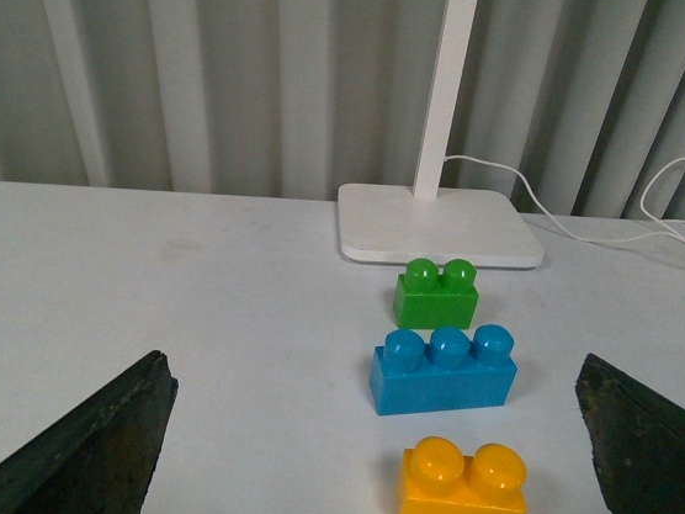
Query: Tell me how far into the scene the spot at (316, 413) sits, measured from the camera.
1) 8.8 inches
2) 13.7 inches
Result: 2)
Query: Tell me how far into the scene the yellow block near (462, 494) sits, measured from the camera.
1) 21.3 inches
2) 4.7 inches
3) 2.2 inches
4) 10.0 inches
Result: 4)
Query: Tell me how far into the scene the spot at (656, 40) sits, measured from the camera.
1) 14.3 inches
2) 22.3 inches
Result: 2)
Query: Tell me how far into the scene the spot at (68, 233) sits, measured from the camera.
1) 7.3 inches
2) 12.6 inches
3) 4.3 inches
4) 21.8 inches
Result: 4)
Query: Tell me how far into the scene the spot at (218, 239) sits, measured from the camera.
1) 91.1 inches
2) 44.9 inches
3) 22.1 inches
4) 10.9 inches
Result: 3)
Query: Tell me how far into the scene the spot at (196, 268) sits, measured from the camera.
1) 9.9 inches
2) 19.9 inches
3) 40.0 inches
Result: 2)
